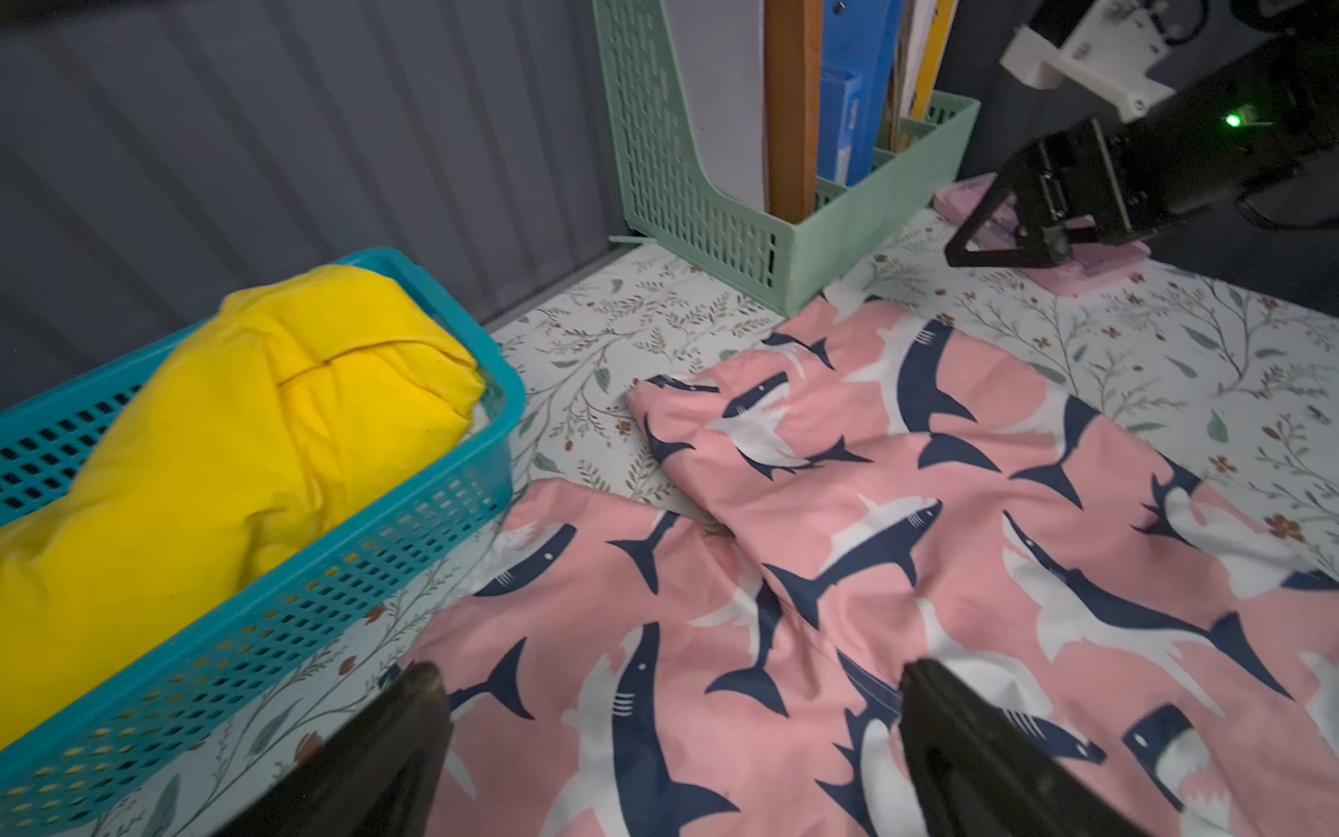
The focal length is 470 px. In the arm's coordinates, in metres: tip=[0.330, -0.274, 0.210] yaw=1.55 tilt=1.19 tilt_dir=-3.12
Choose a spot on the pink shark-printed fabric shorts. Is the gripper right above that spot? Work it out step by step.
Pink shark-printed fabric shorts: at (671, 669)
Going straight down, the gripper lands at: (715, 788)
Error right in the image ~ -0.021 m
Error up in the image ~ 0.053 m
Image right, in the arm's axes = (cos(yaw), sin(yaw)) = (cos(1.55), sin(1.55)) = (0.021, 1.000)
Image up, in the arm's axes = (-sin(yaw), cos(yaw)) = (-1.000, 0.021)
Move = error right * image right + error up * image up = -0.021 * (0.021, 1.000) + 0.053 * (-1.000, 0.021) = (-0.053, -0.020) m
New position = tip + move = (0.330, -0.274) + (-0.053, -0.020) = (0.277, -0.294) m
Distance to move = sqrt((-0.053)**2 + (-0.020)**2) = 0.057 m
Lined up (within 0.02 m)? 0.057 >= 0.02, so no
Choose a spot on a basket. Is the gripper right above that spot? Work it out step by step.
Basket: at (118, 734)
Going straight down, the gripper lands at: (715, 788)
Error right in the image ~ -0.287 m
Error up in the image ~ 0.019 m
Image right, in the arm's axes = (cos(yaw), sin(yaw)) = (cos(1.55), sin(1.55)) = (0.021, 1.000)
Image up, in the arm's axes = (-sin(yaw), cos(yaw)) = (-1.000, 0.021)
Move = error right * image right + error up * image up = -0.287 * (0.021, 1.000) + 0.019 * (-1.000, 0.021) = (-0.025, -0.287) m
New position = tip + move = (0.330, -0.274) + (-0.025, -0.287) = (0.305, -0.561) m
Distance to move = sqrt((-0.025)**2 + (-0.287)**2) = 0.288 m
Lined up (within 0.02 m)? 0.288 >= 0.02, so no
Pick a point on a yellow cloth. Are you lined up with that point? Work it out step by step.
Yellow cloth: at (318, 390)
Going straight down, the gripper lands at: (715, 788)
Error right in the image ~ -0.203 m
Error up in the image ~ 0.159 m
Image right, in the arm's axes = (cos(yaw), sin(yaw)) = (cos(1.55), sin(1.55)) = (0.021, 1.000)
Image up, in the arm's axes = (-sin(yaw), cos(yaw)) = (-1.000, 0.021)
Move = error right * image right + error up * image up = -0.203 * (0.021, 1.000) + 0.159 * (-1.000, 0.021) = (-0.163, -0.200) m
New position = tip + move = (0.330, -0.274) + (-0.163, -0.200) = (0.167, -0.474) m
Distance to move = sqrt((-0.163)**2 + (-0.200)**2) = 0.258 m
Lined up (within 0.02 m)? 0.258 >= 0.02, so no
